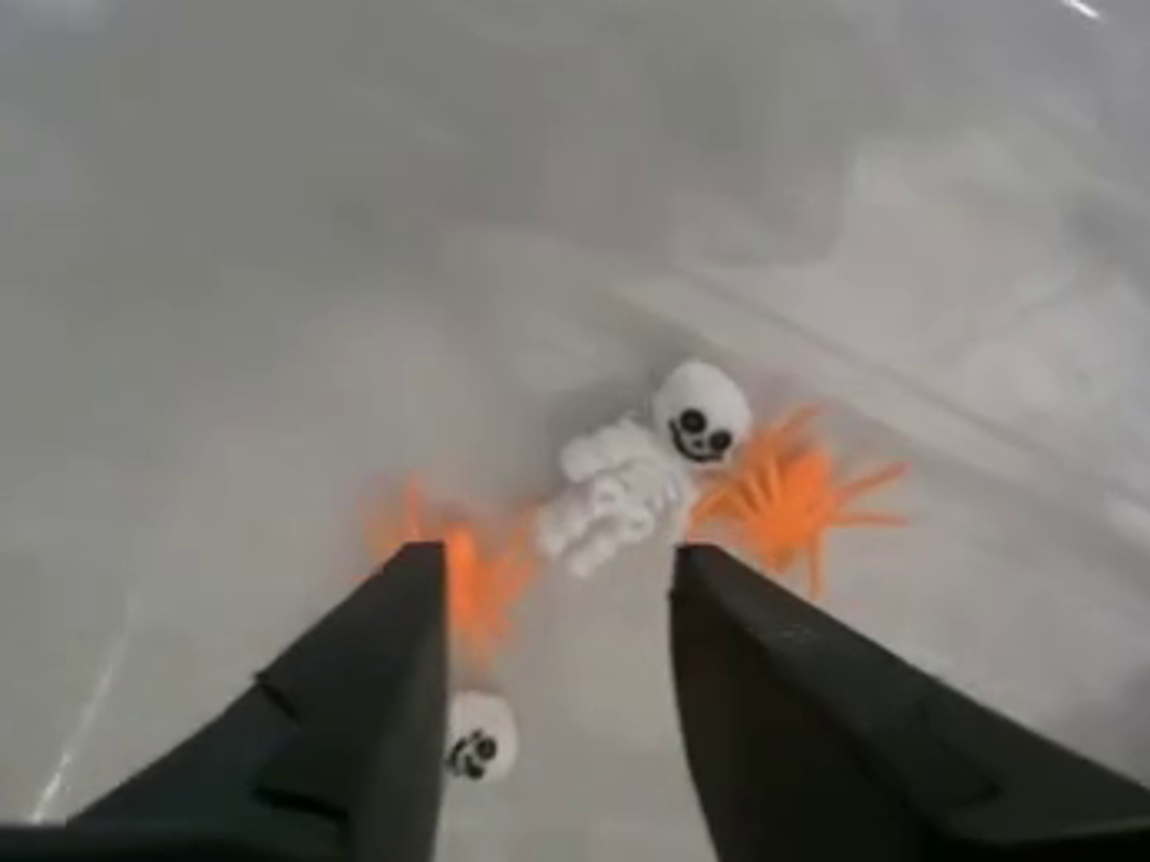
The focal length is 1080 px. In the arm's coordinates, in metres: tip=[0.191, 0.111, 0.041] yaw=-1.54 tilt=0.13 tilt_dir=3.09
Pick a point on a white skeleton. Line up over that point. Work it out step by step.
White skeleton: at (639, 464)
Spot straight below the gripper: (563, 396)
Offset right in the image ≈ 0.012 m
Offset up in the image ≈ -0.010 m
Image right, in the arm's axes = (cos(yaw), sin(yaw)) = (cos(-1.54), sin(-1.54)) = (0.031, -1.000)
Image up, in the arm's axes = (-sin(yaw), cos(yaw)) = (1.000, 0.031)
Move = offset right * image right + offset up * image up = 0.012 * (0.031, -1.000) + (-0.010) * (1.000, 0.031) = (-0.010, -0.012) m
Target = tip + move = (0.191, 0.111) + (-0.010, -0.012) = (0.181, 0.099) m
Length of the move = sqrt((-0.010)^2 + (-0.012)^2) = 0.016 m
Lined up already (within 0.02 m)? 0.016 < 0.02, so yes
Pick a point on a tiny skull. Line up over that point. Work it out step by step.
Tiny skull: at (480, 734)
Spot straight below the gripper: (563, 396)
Offset right in the image ≈ -0.012 m
Offset up in the image ≈ -0.055 m
Image right, in the arm's axes = (cos(yaw), sin(yaw)) = (cos(-1.54), sin(-1.54)) = (0.031, -1.000)
Image up, in the arm's axes = (-sin(yaw), cos(yaw)) = (1.000, 0.031)
Move = offset right * image right + offset up * image up = -0.012 * (0.031, -1.000) + (-0.055) * (1.000, 0.031) = (-0.055, 0.010) m
Target = tip + move = (0.191, 0.111) + (-0.055, 0.010) = (0.136, 0.121) m
Length of the move = sqrt((-0.055)^2 + 0.010^2) = 0.056 m
Lined up already (within 0.02 m)? 0.056 >= 0.02, so no
